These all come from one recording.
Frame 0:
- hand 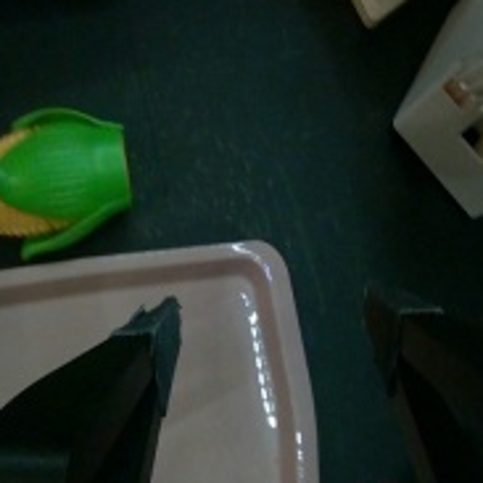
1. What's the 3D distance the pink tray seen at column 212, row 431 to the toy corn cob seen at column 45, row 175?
0.123 m
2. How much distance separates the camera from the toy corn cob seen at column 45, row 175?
0.191 m
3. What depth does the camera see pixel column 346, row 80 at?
0.270 m
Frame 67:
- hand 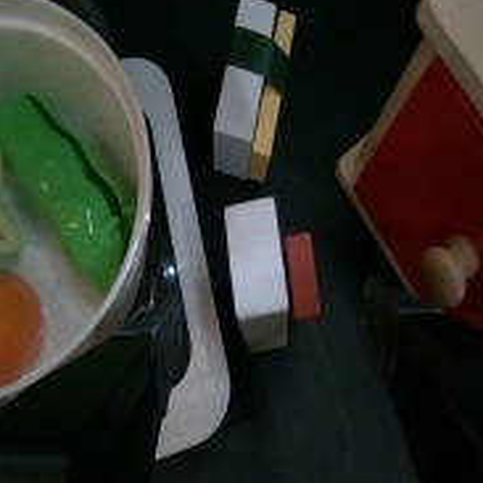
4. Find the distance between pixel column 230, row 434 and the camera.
0.207 m
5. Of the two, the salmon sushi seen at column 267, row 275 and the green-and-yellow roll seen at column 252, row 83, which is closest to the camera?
the salmon sushi
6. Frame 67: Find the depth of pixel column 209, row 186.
0.246 m
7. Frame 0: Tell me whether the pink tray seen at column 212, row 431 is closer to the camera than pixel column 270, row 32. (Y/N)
Y
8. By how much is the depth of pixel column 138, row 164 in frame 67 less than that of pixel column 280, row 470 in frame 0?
0.068 m
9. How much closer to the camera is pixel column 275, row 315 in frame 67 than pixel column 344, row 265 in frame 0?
0.082 m
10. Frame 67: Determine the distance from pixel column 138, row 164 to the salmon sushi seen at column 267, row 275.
0.057 m
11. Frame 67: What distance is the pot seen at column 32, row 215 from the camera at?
0.185 m
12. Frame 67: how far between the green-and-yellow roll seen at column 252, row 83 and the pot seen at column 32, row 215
0.118 m
